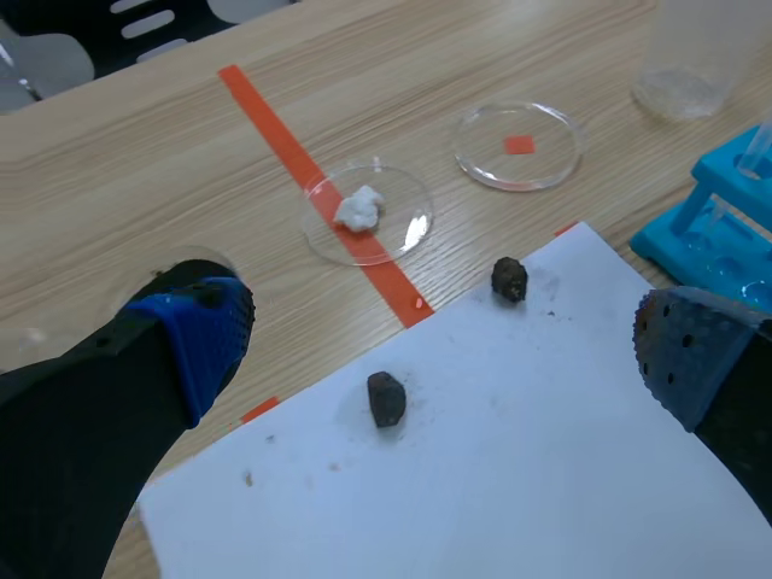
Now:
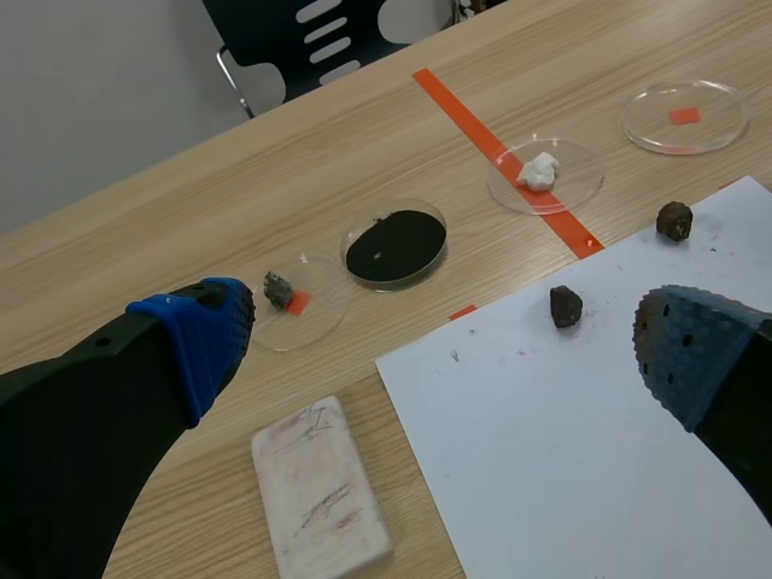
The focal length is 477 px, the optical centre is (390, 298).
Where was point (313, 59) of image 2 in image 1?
[125, 34]
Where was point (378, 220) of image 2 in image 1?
[157, 273]
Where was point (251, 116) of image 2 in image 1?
[36, 100]
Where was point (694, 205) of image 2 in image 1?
[530, 256]
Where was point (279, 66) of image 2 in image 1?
[79, 39]
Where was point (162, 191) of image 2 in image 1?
out of view
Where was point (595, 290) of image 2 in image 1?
[422, 371]
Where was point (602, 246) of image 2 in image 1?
[432, 310]
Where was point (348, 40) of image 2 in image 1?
[170, 14]
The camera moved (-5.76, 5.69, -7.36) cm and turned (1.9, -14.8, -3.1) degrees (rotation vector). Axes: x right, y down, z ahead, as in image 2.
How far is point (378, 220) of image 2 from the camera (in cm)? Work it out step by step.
In image 1: (157, 273)
Lens distortion: small
With the camera's turn undone = (157, 273) rotated by (-1.9, 14.8, 3.1) degrees = (297, 282)
Parallax in x = 297 - 378 = -81 px
Pixels from centre = 297 - 390 = -93 px
Depth = (focal length * move right - pixels from centre * move ahead) / parallax = (477 * (-5.76) - (-93) * (-7.36)) / (-81) = (-2747.52 - 684.48) / (-81) = -3432 / (-81) = 42.4 cm
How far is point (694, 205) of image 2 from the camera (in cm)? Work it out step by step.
In image 1: (530, 256)
Lens distortion: small
With the camera's turn undone = (530, 256) rotated by (-1.9, 14.8, 3.1) degrees = (680, 280)
Parallax in y = 280 - 205 = 75 px
Pixels from centre = 280 - 298 = -18 px
Depth = (focal length * move down - pixels from centre * move ahead) / parallax = (477 * 5.69 - (-18) * (-7.36)) / 75 = (2714.13 - 132.48) / 75 = 2581.65 / 75 = 34.4 cm
